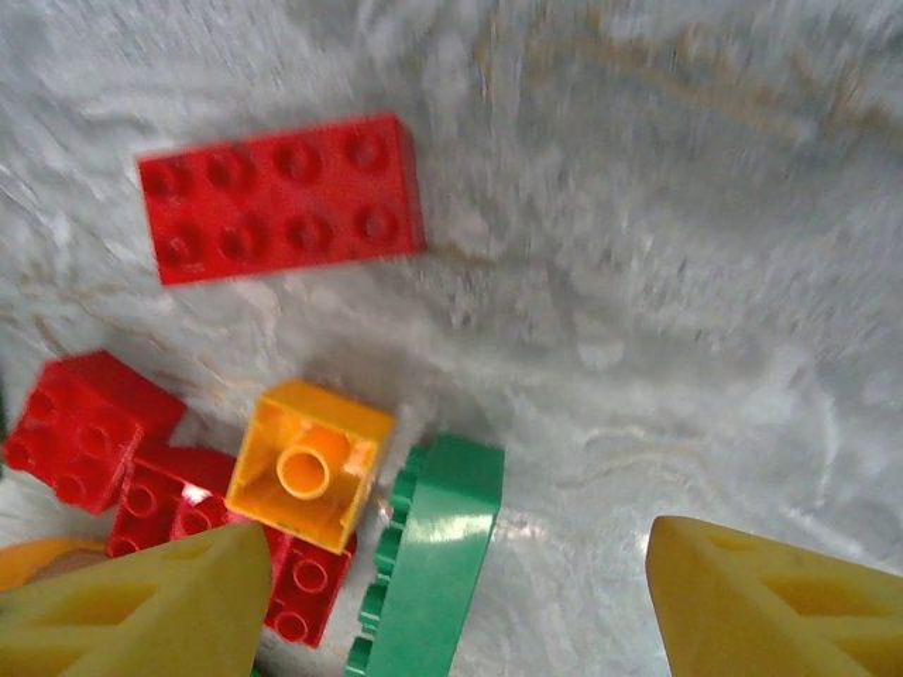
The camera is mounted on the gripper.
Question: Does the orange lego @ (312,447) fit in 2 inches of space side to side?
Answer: yes

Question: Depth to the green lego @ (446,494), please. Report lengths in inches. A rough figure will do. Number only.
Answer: 5

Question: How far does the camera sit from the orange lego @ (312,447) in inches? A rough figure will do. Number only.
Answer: 5

